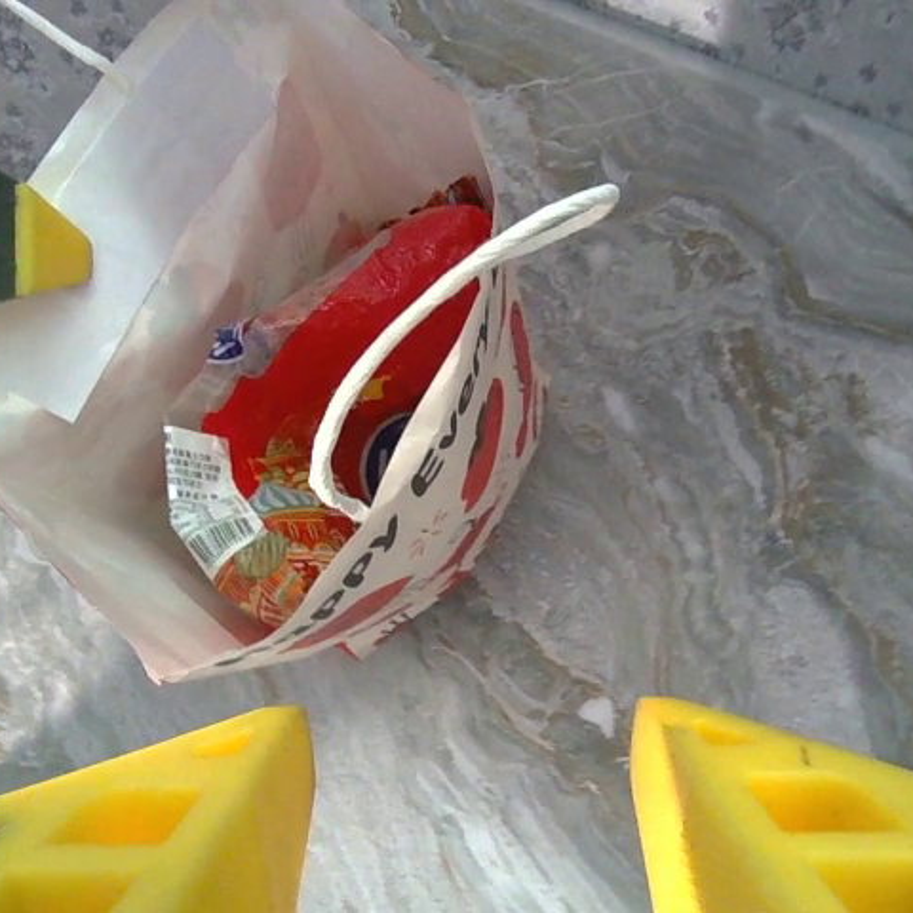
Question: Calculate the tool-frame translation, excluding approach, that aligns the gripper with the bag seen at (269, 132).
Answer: left: 77 mm, up: 64 mm

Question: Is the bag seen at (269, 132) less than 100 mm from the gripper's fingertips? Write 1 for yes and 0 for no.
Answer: 0

